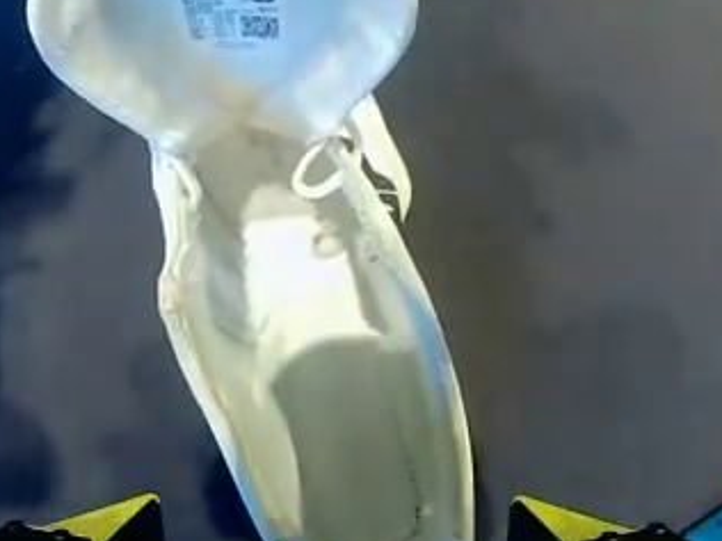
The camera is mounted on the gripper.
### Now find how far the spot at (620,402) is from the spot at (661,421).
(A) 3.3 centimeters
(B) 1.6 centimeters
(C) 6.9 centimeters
A

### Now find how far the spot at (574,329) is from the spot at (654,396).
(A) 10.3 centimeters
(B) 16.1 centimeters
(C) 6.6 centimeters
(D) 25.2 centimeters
C

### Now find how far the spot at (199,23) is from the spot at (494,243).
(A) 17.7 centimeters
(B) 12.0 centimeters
A

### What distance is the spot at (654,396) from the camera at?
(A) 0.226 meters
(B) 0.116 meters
A

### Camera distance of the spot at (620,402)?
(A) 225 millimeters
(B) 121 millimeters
A

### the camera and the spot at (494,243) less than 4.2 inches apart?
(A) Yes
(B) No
B

